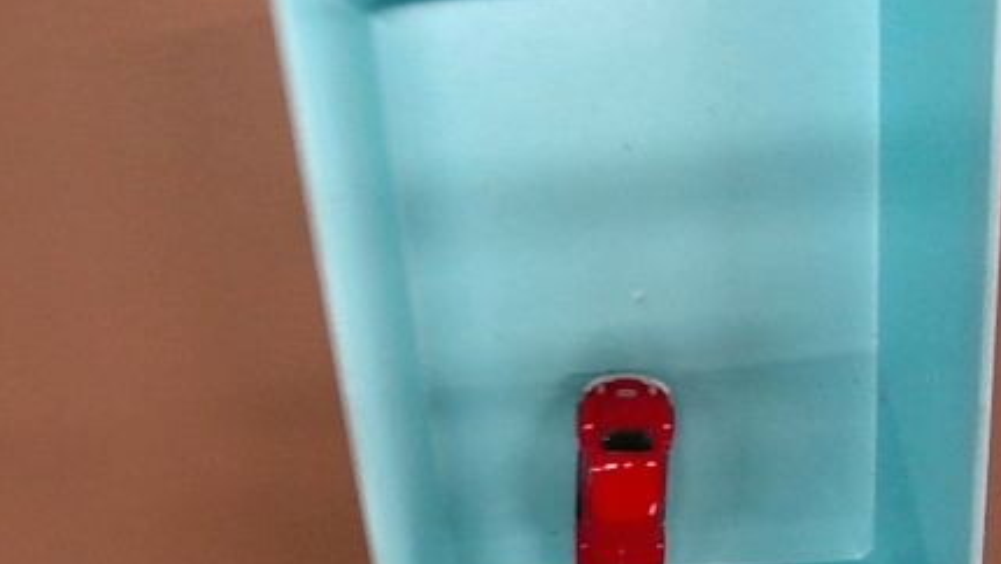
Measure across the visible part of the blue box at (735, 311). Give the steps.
Physical span ≈ 24.3 cm
Endpoints: (337, 365), (995, 277)
Span in pixels = √((995 − 337)² + (365 − 277)²) = 664 px
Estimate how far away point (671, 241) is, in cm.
42.2
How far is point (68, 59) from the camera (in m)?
0.417
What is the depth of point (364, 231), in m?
0.380
